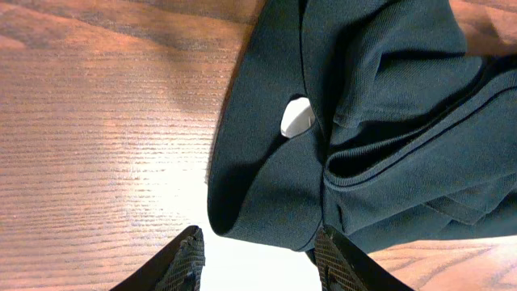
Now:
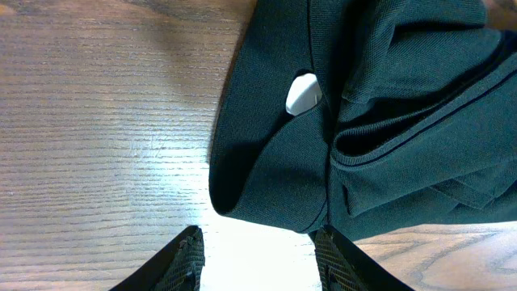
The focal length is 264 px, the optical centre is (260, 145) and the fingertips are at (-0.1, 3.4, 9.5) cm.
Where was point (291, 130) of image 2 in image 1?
[286, 152]
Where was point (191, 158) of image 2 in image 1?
[190, 179]
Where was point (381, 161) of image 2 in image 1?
[373, 181]
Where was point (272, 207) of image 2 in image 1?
[269, 227]
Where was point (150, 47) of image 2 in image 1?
[151, 75]
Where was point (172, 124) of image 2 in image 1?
[171, 147]
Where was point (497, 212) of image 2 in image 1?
[490, 228]
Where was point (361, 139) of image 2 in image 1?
[352, 161]
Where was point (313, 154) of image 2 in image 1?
[308, 174]
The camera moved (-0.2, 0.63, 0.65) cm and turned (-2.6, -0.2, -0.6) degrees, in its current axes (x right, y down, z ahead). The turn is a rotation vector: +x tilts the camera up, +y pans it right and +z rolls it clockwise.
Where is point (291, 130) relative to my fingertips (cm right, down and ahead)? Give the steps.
Match in image 1: (286, 152)
Lens distortion: small
Without the rotation = (286, 152) rotated by (2.6, 0.2, 0.6) degrees = (287, 140)
Parallax in y = 140 − 130 = 10 px
Pixels from centre = 140 − 145 = -5 px
Depth = (focal length × move down − pixels from centre × move ahead) / parallax = (264 × 0.63 − (-5) × 0.65) / 10 = (166.32 − (-3.25)) / 10 = 169.57 / 10 = 17.0 cm
Right of the camera = (x − centre x) × depth / focal length = (291 − 260) × 17.0 / 264 = 2.0 cm
Down from the camera = (y − centre y) × depth / focal length = (130 − 145) × 17.0 / 264 = -1.0 cm
From the fingertips = (right, down, depth) − fingertips = (2.0, -1.0, 17.0) − (-0.1, 3.4, 9.5) = (2.1, -4.4, 7.5) cm
Between the fingers? no
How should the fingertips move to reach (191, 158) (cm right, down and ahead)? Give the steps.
Match in image 1: (190, 179)
Lens distortion: small
Without the rotation = (190, 179) rotated by (2.6, 0.2, 0.6) degrees = (191, 166)
Parallax in y = 166 − 158 = 8 px, too small to triangulate
Depth by eye ≈ 17.4 cm
Right of the camera = (x − centre x) × depth / focal length = (191 − 260) × 17.4 / 264 = -4.5 cm
Down from the camera = (y − centre y) × depth / focal length = (158 − 145) × 17.4 / 264 = 0.9 cm
From the fingertips = (right, down, depth) − fingertips = (-4.5, 0.9, 17.4) − (-0.1, 3.4, 9.5) = (-4.4, -2.5, 7.9) cm
Between the fingers? no
